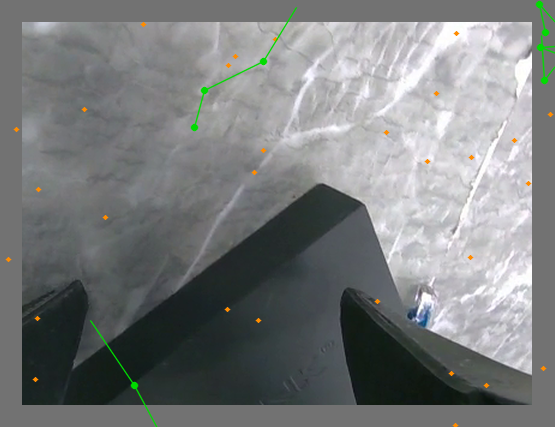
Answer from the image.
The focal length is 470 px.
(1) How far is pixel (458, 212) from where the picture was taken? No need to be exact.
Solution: Maybe 0.23m.
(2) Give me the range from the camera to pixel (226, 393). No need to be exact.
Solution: It's roughly 0.16m from the lens.
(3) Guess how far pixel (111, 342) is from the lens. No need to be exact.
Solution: Roughly 0.16m from the viewpoint.
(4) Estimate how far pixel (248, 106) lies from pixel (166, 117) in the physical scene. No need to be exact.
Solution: Best guess: 0.03m.
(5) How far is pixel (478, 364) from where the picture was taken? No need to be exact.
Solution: Depth: 0.09m.
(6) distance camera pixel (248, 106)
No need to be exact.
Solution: Maybe 0.16m.
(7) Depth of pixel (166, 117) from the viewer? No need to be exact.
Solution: Roughly 0.14m from the viewpoint.
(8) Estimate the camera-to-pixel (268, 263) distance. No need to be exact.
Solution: Approximately 0.16m.
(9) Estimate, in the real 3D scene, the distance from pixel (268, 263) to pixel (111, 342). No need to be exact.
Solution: Around 0.06m, point to point.
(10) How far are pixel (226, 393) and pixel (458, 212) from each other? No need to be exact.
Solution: ~0.14m
